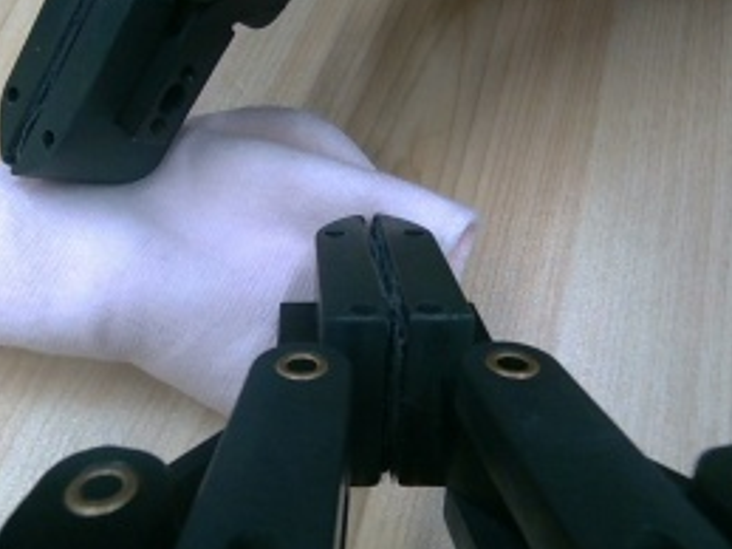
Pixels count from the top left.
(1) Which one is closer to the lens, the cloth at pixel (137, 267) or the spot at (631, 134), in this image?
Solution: The cloth at pixel (137, 267).
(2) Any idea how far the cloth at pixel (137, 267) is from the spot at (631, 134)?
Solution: Approx. 5 in.
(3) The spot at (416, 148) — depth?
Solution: Approx. 6 in.
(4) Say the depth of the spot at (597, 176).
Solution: Approx. 6 in.
